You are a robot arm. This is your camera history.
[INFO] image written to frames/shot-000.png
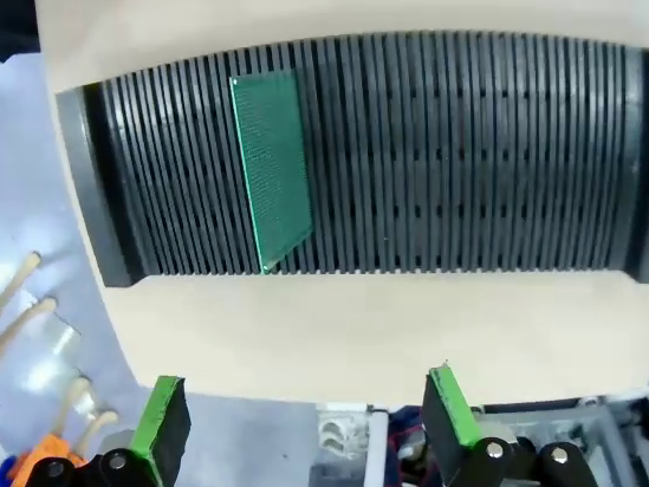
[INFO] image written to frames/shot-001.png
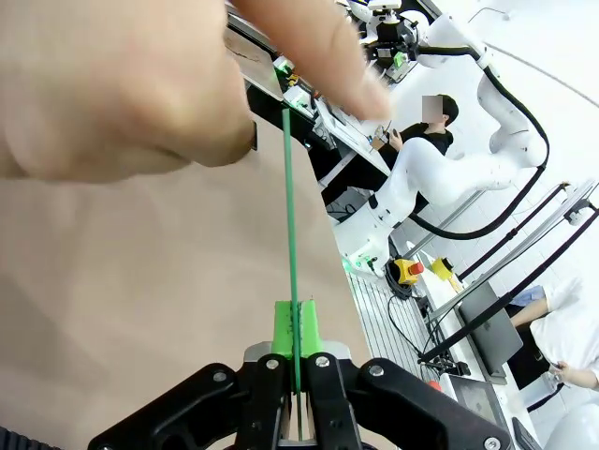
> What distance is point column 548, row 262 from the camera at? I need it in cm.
Looking through the camera, point column 548, row 262 is about 59.3 cm away.
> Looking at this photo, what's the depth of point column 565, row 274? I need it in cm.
The z-distance from the camera to point column 565, row 274 is 193.9 cm.
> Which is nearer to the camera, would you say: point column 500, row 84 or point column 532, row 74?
Of point column 500, row 84 and point column 532, row 74, the camera is closer to point column 500, row 84.
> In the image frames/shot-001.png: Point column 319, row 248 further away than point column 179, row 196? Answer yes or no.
yes
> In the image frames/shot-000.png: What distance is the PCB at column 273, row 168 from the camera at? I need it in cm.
The PCB at column 273, row 168 is at a depth of 26.6 cm.
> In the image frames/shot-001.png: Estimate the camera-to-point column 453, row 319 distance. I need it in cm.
The z-distance from the camera to point column 453, row 319 is 109.3 cm.
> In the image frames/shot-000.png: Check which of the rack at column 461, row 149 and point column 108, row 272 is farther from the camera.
From the camera's viewpoint, the farther of the rack at column 461, row 149 and point column 108, row 272 is point column 108, row 272.
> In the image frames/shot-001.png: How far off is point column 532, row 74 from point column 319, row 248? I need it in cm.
From point column 319, row 248 to point column 532, row 74 it is 356.8 cm.
